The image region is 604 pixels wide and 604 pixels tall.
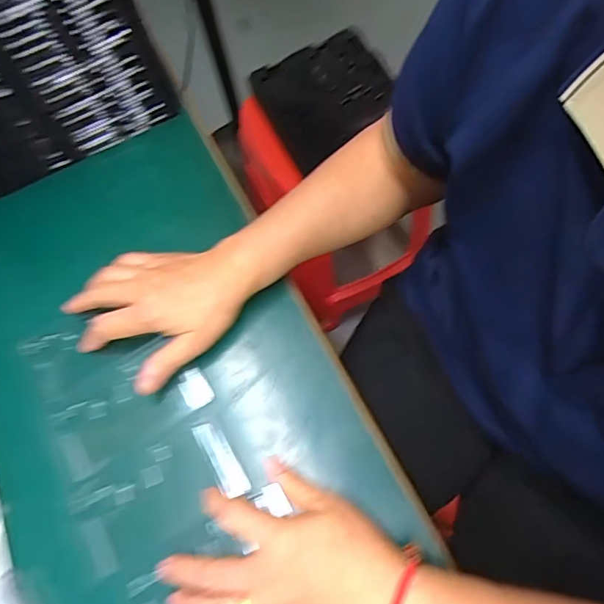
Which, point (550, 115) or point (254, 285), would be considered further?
point (254, 285)

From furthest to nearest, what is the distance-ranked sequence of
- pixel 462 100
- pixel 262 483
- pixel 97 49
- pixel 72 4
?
pixel 97 49 > pixel 72 4 > pixel 262 483 > pixel 462 100

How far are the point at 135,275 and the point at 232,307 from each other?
90mm

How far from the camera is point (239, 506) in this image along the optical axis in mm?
322

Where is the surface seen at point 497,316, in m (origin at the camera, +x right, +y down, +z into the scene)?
(0.134, 0.010, 0.313)

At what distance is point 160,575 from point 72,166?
0.417 m

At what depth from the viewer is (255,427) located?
37.1 cm

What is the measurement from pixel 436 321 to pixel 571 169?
0.273 metres

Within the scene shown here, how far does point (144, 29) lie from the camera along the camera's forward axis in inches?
17.39

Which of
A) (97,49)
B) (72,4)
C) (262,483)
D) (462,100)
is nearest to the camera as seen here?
(462,100)

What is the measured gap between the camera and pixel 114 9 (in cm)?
40.3

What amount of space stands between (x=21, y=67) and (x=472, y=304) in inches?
17.06

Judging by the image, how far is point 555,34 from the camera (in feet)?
0.622

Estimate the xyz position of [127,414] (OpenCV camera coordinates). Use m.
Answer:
(-0.148, 0.095, 0.387)

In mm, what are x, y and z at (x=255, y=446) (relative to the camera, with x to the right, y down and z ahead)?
(-37, 115, 362)

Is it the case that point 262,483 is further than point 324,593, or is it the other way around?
point 262,483

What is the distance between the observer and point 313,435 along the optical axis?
0.372m

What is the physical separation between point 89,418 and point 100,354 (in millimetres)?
56

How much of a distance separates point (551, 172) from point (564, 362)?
11.5 centimetres

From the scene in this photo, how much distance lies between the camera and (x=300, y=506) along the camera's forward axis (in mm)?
323

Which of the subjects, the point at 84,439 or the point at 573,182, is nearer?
the point at 573,182

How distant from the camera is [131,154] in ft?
1.697

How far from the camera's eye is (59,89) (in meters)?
0.437
